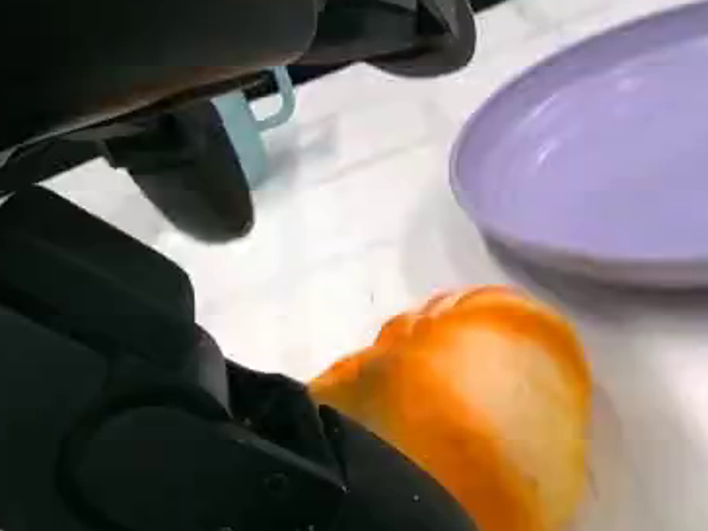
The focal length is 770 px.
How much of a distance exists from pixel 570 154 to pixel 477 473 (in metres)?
0.21

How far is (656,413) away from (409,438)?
79 millimetres

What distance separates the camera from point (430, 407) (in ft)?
0.60

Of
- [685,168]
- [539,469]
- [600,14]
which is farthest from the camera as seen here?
[600,14]

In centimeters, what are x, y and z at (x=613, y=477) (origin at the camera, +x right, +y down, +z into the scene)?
(6.8, 5.6, 20.4)

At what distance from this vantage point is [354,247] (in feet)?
1.18

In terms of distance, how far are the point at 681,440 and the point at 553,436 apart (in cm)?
4.8

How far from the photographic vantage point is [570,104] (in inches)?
14.40

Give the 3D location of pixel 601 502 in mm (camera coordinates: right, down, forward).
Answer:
(64, 61, 199)

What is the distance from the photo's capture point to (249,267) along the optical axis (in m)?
0.38

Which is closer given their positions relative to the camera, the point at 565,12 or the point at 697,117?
the point at 697,117

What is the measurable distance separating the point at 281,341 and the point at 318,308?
22 mm

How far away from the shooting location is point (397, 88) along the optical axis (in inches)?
20.07

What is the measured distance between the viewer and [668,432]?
0.21 meters

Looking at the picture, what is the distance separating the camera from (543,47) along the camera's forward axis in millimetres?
467

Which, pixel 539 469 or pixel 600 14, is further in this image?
pixel 600 14

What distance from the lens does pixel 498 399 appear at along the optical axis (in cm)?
18.1

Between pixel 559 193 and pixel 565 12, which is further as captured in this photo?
pixel 565 12

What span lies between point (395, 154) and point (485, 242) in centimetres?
12.3

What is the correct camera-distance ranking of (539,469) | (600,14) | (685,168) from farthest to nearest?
(600,14) → (685,168) → (539,469)

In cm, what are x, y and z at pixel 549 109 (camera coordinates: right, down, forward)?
(9.3, -7.4, 36.7)

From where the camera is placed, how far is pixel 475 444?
0.571ft

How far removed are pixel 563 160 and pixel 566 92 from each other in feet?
0.16
